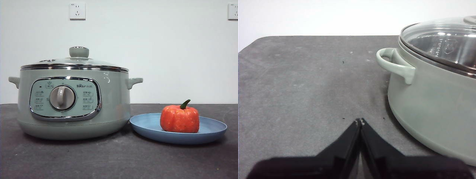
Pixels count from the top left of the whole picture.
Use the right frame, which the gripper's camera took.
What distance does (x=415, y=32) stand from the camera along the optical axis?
0.31 m

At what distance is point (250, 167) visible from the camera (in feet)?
0.73

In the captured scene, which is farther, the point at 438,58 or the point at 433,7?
the point at 433,7

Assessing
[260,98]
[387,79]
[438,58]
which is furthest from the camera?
[387,79]

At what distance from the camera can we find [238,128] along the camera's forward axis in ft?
0.92

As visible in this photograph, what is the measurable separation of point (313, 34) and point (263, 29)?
0.20 m

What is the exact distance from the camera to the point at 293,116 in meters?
0.30

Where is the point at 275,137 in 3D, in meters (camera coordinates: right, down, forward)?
(-0.131, 0.074, 0.265)

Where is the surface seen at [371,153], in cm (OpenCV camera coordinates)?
(0.6, 3.1, 8.2)

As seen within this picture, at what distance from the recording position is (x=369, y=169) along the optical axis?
0.09 metres

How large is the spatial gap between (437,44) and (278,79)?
1.198 feet

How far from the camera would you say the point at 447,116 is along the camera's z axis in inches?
7.65

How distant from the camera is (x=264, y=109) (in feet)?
1.04

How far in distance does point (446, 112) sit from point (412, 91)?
0.154ft

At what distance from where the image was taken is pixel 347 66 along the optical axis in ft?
1.58

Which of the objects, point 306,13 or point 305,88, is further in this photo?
point 306,13

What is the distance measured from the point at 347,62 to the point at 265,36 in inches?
16.86
